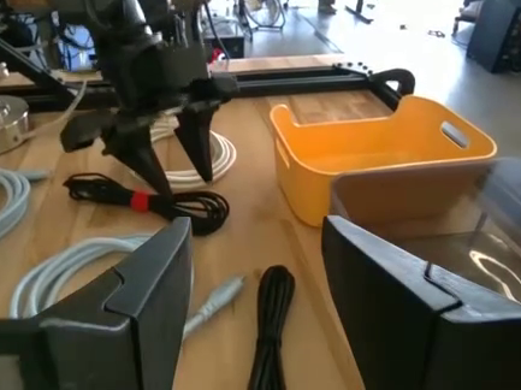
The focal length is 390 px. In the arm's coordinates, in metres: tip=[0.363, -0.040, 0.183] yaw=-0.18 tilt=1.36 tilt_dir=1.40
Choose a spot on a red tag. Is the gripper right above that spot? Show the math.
Red tag: pixel (138, 202)
Spot straight below the gripper: below the image
Gap right in the image ≈ -0.111 m
Gap up in the image ≈ 0.245 m
Image right, in the arm's axes = (cos(yaw), sin(yaw)) = (cos(-0.18), sin(-0.18)) = (0.984, -0.179)
Image up, in the arm's axes = (-sin(yaw), cos(yaw)) = (0.179, 0.984)
Move = gap right · image right + gap up · image up = -0.111 · (0.984, -0.179) + 0.245 · (0.179, 0.984) = (-0.065, 0.261) m
New position = tip + move = (0.363, -0.040) + (-0.065, 0.261) = (0.298, 0.221) m
Distance to move = √((-0.065)² + 0.261²) = 0.269 m
Lined up (within 0.02 m)? 0.269 ≥ 0.02, so no
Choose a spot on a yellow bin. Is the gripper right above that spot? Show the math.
Yellow bin: pixel (425, 136)
Spot straight below the gripper: below the image
Gap right in the image ≈ 0.213 m
Gap up in the image ≈ 0.322 m
Image right, in the arm's axes = (cos(yaw), sin(yaw)) = (cos(-0.18), sin(-0.18)) = (0.984, -0.179)
Image up, in the arm's axes = (-sin(yaw), cos(yaw)) = (0.179, 0.984)
Move = gap right · image right + gap up · image up = 0.213 · (0.984, -0.179) + 0.322 · (0.179, 0.984) = (0.267, 0.279) m
New position = tip + move = (0.363, -0.040) + (0.267, 0.279) = (0.630, 0.239) m
Distance to move = √(0.267² + 0.279²) = 0.386 m
Lined up (within 0.02 m)? 0.386 ≥ 0.02, so no
